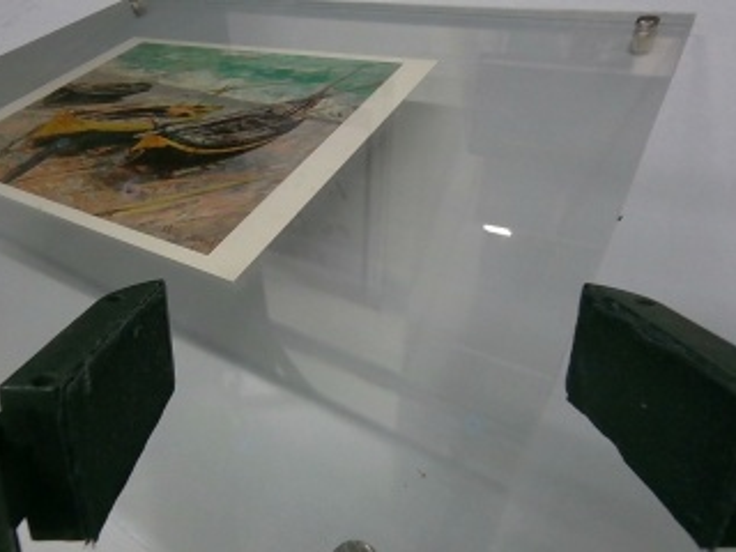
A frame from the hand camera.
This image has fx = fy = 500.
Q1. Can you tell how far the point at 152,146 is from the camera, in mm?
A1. The camera is 179 mm from the point at 152,146.

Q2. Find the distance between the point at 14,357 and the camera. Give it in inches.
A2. Close to 7.5 in.

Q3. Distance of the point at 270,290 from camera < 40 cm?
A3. Yes.

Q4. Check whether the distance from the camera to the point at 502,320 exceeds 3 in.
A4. Yes.

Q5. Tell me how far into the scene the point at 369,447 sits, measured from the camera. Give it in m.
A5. Looks like 0.145 m.

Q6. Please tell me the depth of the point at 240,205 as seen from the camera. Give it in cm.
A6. Around 14.7 cm.

